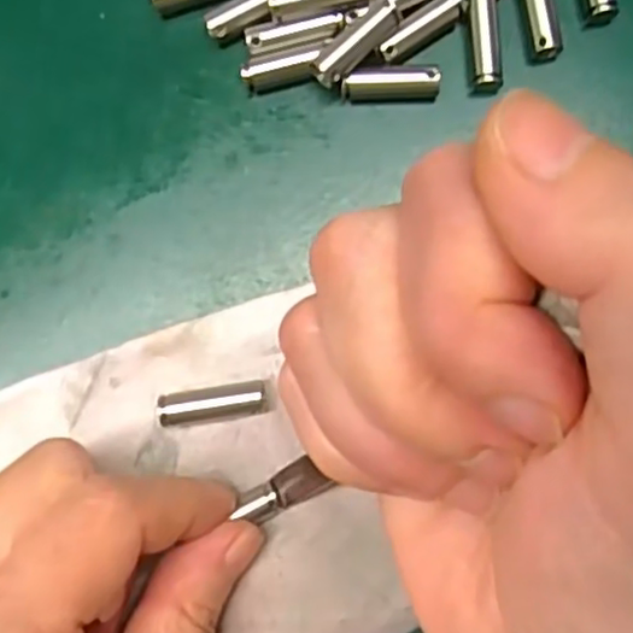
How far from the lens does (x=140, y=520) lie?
15.1cm

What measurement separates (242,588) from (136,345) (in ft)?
0.203

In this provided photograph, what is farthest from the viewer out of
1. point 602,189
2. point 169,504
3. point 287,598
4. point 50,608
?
point 287,598

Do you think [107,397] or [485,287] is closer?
[485,287]

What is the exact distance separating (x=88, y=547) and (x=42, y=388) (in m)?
0.062

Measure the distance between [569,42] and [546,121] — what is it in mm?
126

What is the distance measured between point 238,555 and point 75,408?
52mm

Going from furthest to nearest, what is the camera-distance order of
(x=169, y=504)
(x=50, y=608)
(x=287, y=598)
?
(x=287, y=598) > (x=169, y=504) > (x=50, y=608)

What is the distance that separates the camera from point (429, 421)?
0.111 meters

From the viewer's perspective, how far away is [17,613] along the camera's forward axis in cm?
13.2

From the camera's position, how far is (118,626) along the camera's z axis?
166 millimetres

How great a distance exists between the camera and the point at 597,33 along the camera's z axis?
200 millimetres

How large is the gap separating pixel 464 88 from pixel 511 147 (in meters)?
0.117

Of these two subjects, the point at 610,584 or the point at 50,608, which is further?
the point at 50,608

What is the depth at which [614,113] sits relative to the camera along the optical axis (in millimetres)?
199

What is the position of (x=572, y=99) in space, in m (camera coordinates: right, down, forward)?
(0.066, -0.056, 0.200)

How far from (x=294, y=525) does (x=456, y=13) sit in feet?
0.429

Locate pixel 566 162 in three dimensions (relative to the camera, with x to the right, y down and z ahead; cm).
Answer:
(2.8, -1.7, 8.8)

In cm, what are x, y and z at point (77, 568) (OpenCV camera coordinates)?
(-4.1, 4.3, 13.9)

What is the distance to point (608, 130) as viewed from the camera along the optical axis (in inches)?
7.87

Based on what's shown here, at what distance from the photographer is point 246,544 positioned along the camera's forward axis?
0.179m

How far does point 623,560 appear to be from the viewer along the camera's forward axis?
9.4 centimetres
